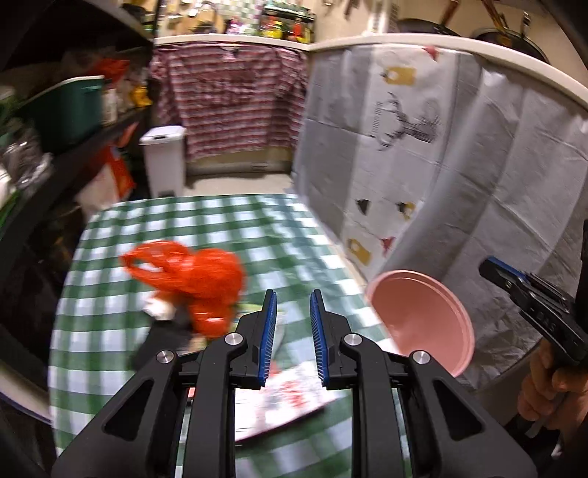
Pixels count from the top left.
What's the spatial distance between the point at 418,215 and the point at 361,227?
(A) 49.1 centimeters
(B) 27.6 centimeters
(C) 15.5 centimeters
(B) 27.6 centimeters
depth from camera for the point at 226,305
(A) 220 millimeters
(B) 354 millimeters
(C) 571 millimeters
(A) 220 millimeters
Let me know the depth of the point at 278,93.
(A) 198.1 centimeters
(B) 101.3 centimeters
(B) 101.3 centimeters
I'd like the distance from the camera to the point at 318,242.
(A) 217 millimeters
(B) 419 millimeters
(B) 419 millimeters
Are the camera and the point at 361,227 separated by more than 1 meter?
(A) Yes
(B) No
(B) No
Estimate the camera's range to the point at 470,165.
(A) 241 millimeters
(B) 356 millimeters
(B) 356 millimeters
